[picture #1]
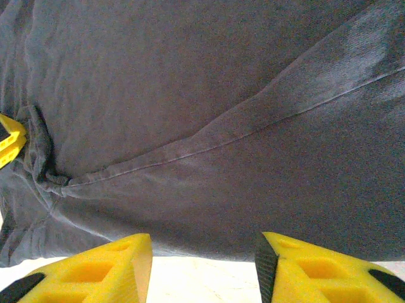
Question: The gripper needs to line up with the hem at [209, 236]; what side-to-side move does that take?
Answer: right: 0.6 cm

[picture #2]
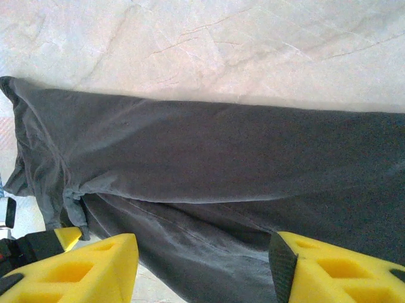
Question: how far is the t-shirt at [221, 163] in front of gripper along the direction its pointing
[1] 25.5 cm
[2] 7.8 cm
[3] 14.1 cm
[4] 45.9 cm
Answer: 3

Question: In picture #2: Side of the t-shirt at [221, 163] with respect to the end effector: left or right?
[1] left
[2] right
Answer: 2

